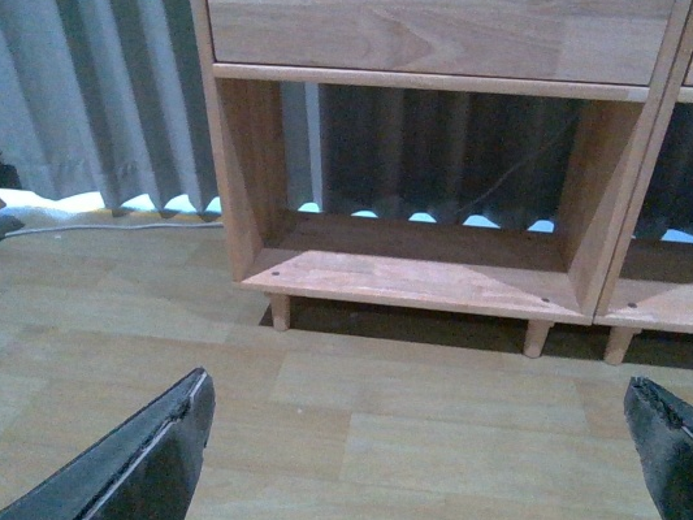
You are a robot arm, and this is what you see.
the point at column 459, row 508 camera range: 65.2 cm
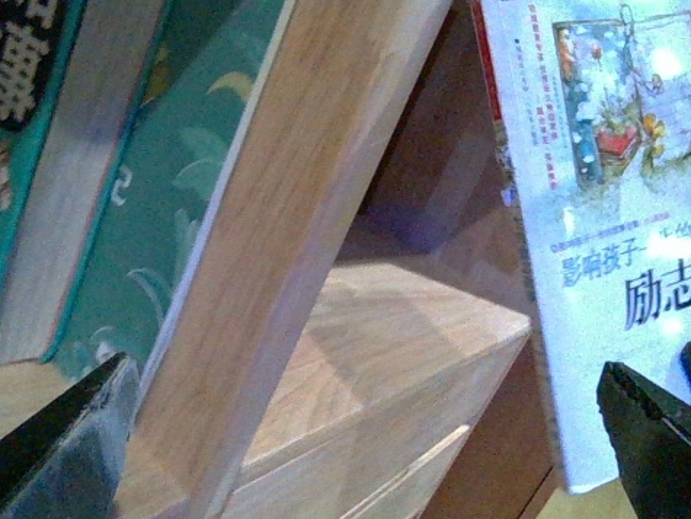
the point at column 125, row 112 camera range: 24.3 cm
